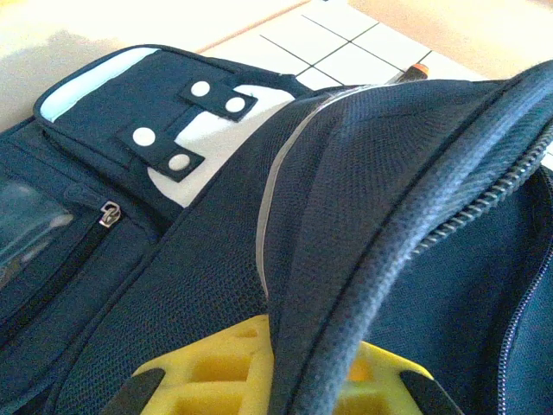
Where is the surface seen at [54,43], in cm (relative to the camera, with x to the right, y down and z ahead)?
(-21.3, -15.9, 32.5)

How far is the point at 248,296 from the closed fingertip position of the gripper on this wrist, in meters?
0.024

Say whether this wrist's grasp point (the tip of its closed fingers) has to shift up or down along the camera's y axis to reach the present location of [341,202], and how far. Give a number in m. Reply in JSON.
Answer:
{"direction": "up", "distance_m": 0.036}

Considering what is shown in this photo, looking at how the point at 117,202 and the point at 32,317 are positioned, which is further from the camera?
the point at 117,202

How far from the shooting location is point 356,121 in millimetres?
91

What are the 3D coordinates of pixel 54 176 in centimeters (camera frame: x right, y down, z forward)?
(-14.1, -2.1, 21.6)

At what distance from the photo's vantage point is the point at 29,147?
227 mm

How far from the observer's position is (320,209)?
7.5cm

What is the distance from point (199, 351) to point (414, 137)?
0.064m

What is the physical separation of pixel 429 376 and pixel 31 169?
24.8cm

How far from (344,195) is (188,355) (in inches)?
1.80

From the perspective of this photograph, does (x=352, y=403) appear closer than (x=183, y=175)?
Yes

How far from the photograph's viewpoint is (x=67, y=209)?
0.205 metres

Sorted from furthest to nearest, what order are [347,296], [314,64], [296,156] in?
[314,64]
[296,156]
[347,296]

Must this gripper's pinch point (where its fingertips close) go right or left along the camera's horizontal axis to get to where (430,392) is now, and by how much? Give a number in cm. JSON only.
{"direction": "right", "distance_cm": 2.5}

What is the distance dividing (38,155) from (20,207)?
0.134 ft

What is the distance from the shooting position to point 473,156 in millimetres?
61

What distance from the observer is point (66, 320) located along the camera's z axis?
0.173 metres

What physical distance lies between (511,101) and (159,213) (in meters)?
0.184

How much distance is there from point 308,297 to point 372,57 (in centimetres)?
52.2

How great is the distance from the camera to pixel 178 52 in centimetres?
28.3

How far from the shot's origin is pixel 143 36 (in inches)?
15.41

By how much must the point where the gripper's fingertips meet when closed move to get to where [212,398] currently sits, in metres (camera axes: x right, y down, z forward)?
(-0.012, -0.001, -0.035)

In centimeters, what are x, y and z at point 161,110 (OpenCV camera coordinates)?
(-8.2, -7.1, 24.5)

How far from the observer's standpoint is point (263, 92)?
0.831 feet

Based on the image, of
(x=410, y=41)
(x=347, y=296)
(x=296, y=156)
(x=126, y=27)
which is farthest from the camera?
(x=410, y=41)

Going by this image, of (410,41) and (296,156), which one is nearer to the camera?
(296,156)
